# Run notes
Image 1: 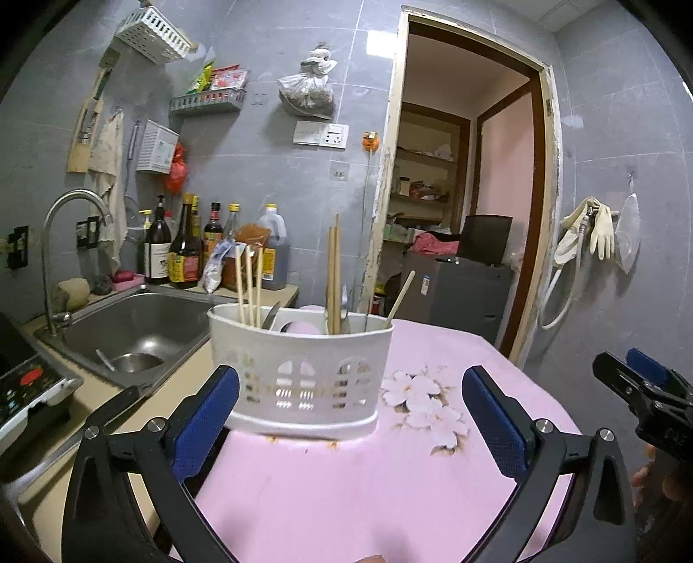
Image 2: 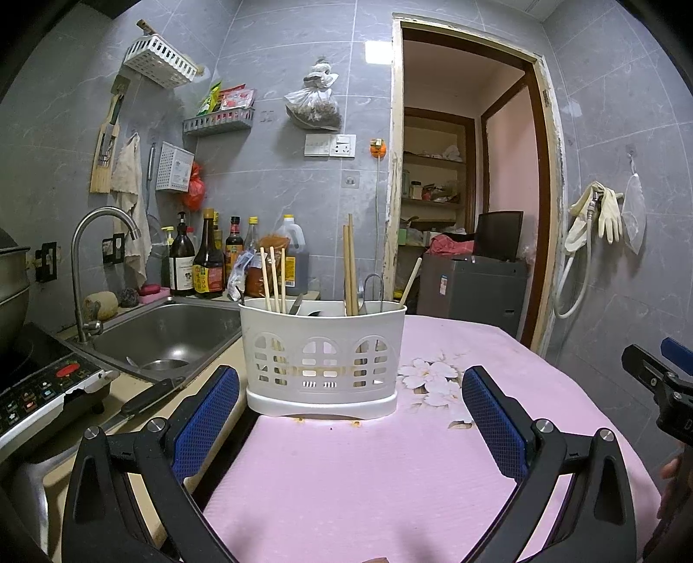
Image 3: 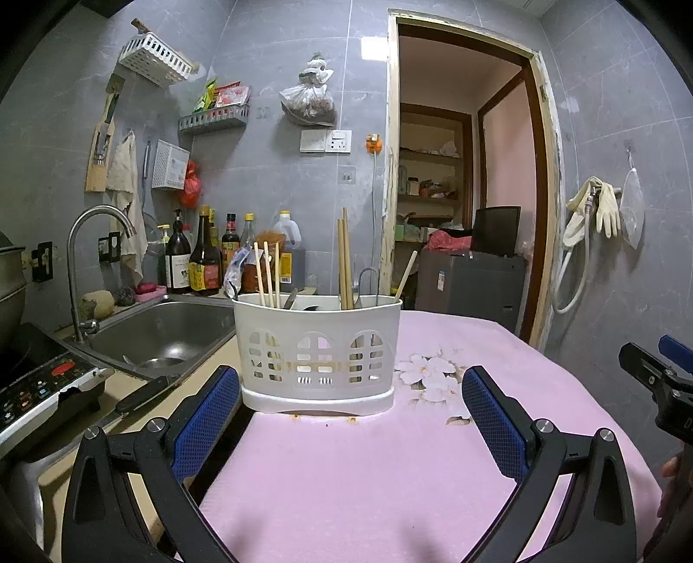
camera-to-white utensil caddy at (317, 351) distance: 0.26 m
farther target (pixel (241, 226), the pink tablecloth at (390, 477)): Pixel (241, 226)
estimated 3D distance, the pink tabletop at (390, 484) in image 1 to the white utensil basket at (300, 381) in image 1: 0.13 m
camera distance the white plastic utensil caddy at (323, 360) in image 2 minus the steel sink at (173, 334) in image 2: -0.37 m
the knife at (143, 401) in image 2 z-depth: 0.21 m
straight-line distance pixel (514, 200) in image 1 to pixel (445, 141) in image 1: 1.04 m
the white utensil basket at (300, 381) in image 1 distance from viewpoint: 0.24 m
